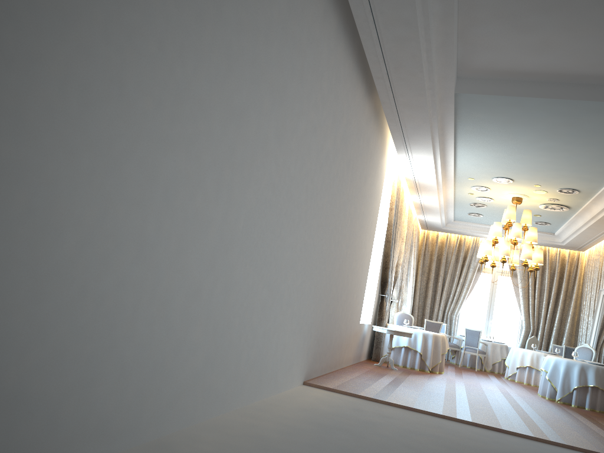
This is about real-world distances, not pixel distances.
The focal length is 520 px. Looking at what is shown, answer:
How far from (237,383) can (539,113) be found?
598 cm

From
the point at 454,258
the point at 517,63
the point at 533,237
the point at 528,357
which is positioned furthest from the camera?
the point at 454,258

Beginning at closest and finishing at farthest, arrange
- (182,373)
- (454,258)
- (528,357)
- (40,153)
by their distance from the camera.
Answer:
(40,153) → (182,373) → (528,357) → (454,258)

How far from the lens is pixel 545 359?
10.8 m

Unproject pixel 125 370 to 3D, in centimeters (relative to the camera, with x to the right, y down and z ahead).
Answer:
(-98, 80, 291)

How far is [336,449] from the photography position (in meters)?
3.88

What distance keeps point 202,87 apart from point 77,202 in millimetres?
1238

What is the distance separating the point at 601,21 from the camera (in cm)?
571

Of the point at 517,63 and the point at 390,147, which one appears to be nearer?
the point at 517,63

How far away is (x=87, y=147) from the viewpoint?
2386 millimetres

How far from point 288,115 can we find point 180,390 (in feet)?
8.36

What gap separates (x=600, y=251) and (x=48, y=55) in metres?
15.7

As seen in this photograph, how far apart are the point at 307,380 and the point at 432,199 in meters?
7.59

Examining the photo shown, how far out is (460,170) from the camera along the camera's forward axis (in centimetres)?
1115

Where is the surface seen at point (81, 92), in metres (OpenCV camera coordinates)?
(-0.97, -0.59, 2.30)

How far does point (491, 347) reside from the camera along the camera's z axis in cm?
1486

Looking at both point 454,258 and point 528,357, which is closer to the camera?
point 528,357

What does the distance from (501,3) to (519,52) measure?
1.08 meters

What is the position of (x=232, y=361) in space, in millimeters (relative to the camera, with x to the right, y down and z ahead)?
(-574, 1121, 4333)

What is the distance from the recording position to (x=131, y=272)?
284 centimetres

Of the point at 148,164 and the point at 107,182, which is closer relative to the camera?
the point at 107,182

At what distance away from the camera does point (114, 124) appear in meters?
2.53

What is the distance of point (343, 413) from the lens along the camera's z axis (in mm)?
5279
